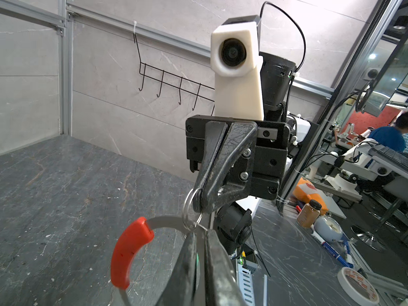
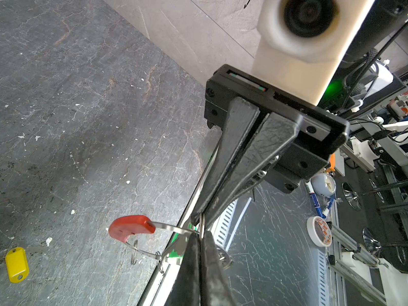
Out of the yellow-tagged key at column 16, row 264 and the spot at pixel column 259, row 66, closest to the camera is the spot at pixel column 259, row 66.
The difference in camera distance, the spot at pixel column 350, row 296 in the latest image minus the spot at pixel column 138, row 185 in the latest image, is 17.0 centimeters.
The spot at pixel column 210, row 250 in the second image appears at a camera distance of 8.2 centimeters.
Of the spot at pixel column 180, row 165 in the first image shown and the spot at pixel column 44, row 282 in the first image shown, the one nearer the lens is the spot at pixel column 44, row 282 in the first image shown.
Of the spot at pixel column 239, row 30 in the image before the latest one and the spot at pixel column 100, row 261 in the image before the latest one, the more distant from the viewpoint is the spot at pixel column 100, row 261 in the image before the latest one.
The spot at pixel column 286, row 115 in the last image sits 10.7 centimeters from the camera.
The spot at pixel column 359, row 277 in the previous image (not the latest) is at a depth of 54.5 centimeters.
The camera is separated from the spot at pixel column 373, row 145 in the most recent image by 100.8 centimeters.
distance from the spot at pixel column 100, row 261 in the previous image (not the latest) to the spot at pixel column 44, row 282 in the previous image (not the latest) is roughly 9.1 centimeters
